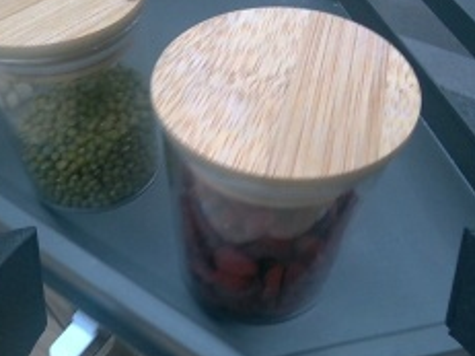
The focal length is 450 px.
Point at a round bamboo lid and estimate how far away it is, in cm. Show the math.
Position in the image: (284, 89)
Endpoints: (152, 76), (416, 121)
Size in the image = √((416 − 152)² + (121 − 76)²) = 268 px
True size ≈ 6.9 cm
Depth = focal length × true size / size in the image = 450 × 6.9 / 268 = 11.6 cm
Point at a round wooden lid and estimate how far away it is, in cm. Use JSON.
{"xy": [21, 13], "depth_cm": 13.8}
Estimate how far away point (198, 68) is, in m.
0.123
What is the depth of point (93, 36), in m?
0.133
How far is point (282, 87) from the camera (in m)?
0.118
